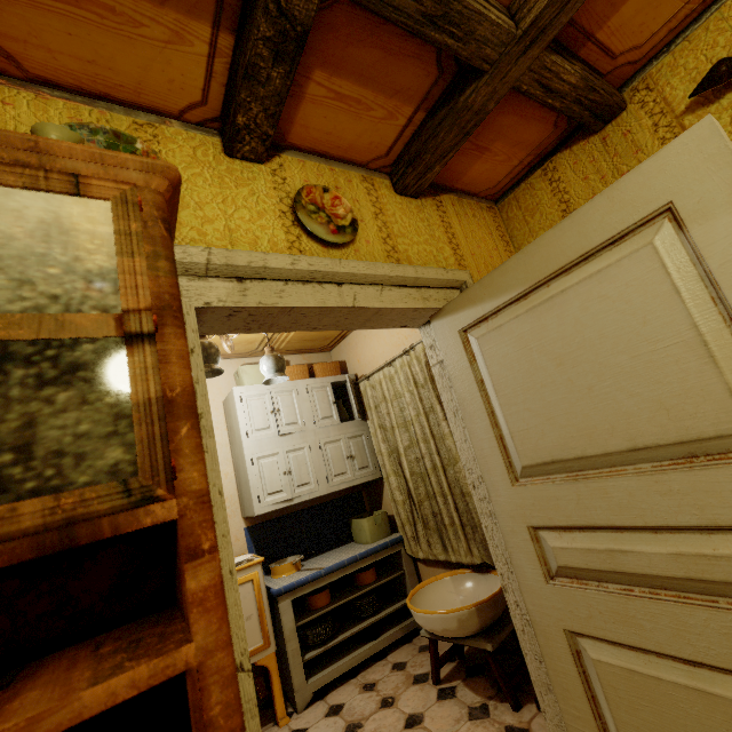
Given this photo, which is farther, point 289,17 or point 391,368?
point 391,368

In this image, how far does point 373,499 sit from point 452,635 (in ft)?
5.83

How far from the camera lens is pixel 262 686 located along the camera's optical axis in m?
2.95

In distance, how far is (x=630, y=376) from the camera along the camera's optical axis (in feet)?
3.62

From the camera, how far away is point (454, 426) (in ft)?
5.78

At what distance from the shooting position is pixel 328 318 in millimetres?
1497

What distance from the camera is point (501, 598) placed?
2305mm

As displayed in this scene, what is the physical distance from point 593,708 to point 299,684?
215 centimetres

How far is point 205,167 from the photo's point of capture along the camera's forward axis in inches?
54.2

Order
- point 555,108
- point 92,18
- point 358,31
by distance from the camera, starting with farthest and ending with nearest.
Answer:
1. point 555,108
2. point 358,31
3. point 92,18

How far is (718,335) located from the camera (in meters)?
0.94

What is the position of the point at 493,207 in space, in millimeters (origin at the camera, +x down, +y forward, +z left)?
(-1033, 2387, -832)

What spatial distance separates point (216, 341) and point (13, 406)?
118 inches

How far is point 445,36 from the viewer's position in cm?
124

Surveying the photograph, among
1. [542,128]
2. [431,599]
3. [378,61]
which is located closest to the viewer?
[378,61]

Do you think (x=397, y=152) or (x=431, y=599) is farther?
(x=431, y=599)

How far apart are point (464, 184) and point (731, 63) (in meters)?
1.12

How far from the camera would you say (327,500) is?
12.6ft

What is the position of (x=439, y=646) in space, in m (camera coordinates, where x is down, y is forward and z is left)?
(2.25, 2.94, -0.59)

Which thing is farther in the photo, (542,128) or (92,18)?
(542,128)

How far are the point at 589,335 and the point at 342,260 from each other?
3.02 feet

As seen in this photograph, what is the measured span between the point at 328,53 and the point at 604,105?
133 centimetres

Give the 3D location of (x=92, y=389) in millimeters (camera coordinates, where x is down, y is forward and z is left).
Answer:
(37, 572, 428)
